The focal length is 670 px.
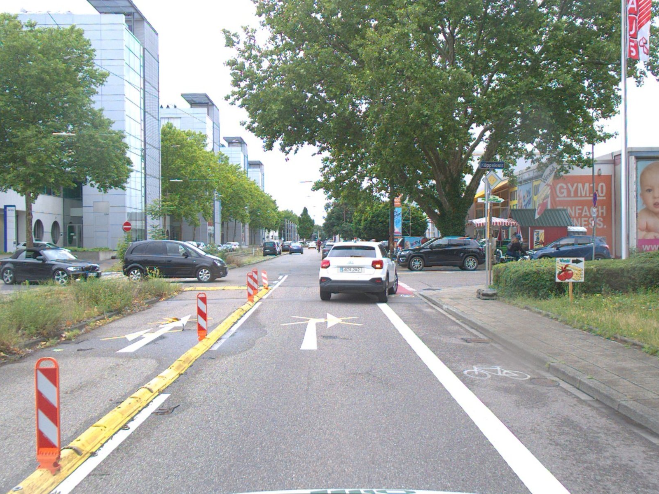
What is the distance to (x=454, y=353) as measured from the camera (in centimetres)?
979

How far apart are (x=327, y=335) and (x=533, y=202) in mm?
40259

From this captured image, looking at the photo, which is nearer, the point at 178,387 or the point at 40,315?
the point at 178,387

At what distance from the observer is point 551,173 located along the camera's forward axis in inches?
1564

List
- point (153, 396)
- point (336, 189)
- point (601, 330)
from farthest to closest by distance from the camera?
point (336, 189)
point (601, 330)
point (153, 396)

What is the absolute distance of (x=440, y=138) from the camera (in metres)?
31.9

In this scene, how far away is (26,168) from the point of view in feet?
167

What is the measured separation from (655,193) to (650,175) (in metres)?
1.13

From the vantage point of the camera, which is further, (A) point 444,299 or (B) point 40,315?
(A) point 444,299

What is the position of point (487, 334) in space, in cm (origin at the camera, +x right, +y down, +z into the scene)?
(279, 148, 1179)

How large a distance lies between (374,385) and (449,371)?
128cm

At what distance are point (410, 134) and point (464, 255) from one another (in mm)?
6688

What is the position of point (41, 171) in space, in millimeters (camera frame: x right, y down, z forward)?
(-20106, -5045, 46320)

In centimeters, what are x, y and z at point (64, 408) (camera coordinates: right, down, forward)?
(-172, 100, 433)

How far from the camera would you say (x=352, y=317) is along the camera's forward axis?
46.4 feet

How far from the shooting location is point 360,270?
16.7m

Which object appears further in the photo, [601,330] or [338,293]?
[338,293]

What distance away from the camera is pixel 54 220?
231ft

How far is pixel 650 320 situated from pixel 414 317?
4.62 metres

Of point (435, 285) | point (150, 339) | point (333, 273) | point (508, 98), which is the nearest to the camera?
point (150, 339)

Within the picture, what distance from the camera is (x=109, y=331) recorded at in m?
12.5

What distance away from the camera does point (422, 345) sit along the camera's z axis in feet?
34.3

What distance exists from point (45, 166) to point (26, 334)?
1548 inches
